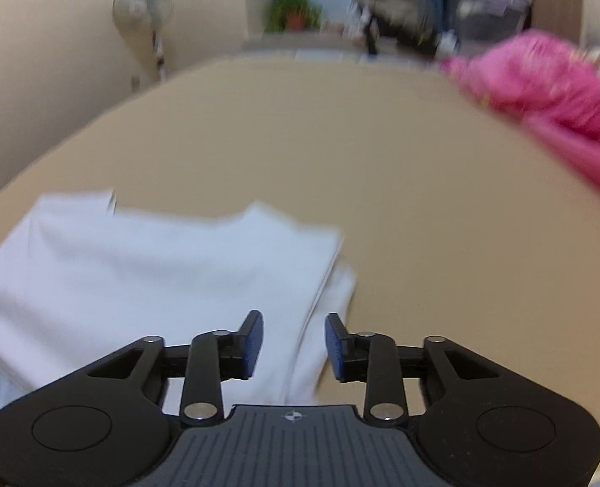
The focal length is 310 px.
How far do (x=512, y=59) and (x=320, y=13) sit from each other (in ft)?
5.419

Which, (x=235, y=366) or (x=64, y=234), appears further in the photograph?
(x=64, y=234)

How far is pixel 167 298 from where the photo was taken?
285 millimetres

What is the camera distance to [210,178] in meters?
0.466

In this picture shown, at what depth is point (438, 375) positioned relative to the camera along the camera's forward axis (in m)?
0.071

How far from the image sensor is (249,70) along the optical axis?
109.9cm

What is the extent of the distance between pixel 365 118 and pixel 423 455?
707 mm

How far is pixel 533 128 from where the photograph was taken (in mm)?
662

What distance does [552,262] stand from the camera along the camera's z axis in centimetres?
32.6

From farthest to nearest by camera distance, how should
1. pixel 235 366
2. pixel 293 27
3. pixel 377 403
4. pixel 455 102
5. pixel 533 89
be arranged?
pixel 293 27
pixel 455 102
pixel 533 89
pixel 235 366
pixel 377 403

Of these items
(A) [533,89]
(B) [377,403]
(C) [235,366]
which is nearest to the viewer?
(B) [377,403]

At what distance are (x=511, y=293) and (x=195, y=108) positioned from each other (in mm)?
802

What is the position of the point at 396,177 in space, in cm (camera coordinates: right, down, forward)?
(14.9, -10.3, 46.8)

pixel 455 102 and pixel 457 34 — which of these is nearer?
pixel 455 102

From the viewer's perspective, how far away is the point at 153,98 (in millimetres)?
901

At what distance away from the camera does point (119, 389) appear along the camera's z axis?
0.058 metres

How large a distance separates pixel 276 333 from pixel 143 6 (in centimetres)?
209.8

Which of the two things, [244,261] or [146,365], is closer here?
[146,365]

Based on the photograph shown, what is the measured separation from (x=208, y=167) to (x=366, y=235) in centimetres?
28.6

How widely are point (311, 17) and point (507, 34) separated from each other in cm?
137.6

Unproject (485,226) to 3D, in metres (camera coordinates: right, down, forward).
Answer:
(0.253, -0.023, 0.379)

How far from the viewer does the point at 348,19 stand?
65.14 inches

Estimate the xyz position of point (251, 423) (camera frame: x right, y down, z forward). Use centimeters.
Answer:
(-0.9, 3.5, 5.4)
